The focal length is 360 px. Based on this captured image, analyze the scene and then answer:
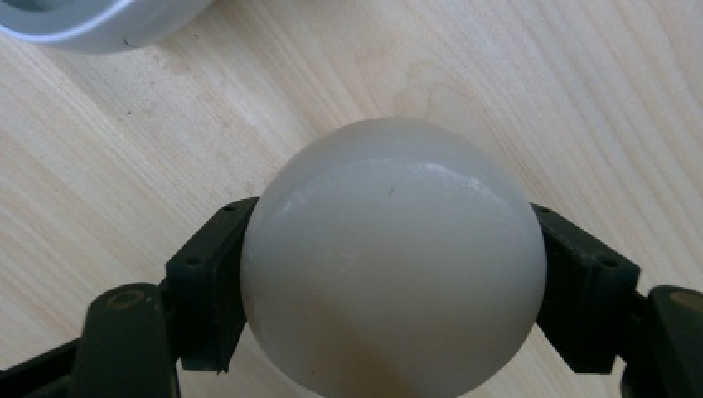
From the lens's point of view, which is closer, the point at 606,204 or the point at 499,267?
the point at 499,267

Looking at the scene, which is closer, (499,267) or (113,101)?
(499,267)

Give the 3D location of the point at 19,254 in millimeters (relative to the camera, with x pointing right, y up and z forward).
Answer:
(-154, -26, 166)

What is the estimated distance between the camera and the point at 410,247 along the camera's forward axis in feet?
0.227

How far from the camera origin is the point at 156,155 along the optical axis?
0.503 feet

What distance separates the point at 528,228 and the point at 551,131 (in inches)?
4.05

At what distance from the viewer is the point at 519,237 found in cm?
7.0

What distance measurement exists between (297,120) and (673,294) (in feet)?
0.418

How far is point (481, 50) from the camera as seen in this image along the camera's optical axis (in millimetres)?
143

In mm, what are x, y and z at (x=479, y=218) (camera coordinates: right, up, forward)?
(24, -4, 68)

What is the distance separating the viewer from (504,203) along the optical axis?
6.8cm

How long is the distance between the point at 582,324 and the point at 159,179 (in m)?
0.159

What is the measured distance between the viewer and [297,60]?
14.3cm

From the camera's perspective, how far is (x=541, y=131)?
154mm

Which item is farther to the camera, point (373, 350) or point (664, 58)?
point (664, 58)

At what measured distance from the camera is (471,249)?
0.069 meters

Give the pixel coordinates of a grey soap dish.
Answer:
(92, 25)

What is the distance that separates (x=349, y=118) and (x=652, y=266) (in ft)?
0.540
